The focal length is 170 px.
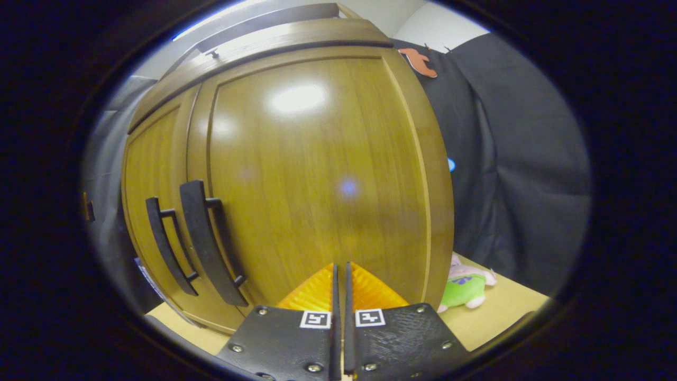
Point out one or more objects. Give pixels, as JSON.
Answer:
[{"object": "tabletop", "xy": [502, 312]}]

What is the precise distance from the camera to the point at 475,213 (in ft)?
2.100

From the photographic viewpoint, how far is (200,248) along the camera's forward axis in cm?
11.2

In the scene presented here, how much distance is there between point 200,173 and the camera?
14.7 cm

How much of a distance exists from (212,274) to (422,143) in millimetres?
267

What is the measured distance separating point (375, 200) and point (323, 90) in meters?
0.143

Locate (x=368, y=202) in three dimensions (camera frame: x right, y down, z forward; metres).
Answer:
(0.028, 0.009, 0.161)

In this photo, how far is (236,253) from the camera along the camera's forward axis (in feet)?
0.521

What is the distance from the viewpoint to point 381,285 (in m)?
0.106

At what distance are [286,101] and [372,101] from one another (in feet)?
0.300

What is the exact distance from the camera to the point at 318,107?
0.151m

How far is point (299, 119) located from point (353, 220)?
12.5 cm

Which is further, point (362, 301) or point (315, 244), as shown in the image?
point (315, 244)

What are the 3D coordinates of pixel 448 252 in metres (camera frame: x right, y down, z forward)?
(0.134, 0.080, 0.166)

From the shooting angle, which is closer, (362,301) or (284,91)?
(362,301)

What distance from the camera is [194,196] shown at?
4.28 inches

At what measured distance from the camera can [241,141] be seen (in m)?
0.152

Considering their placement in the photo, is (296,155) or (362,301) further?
(296,155)
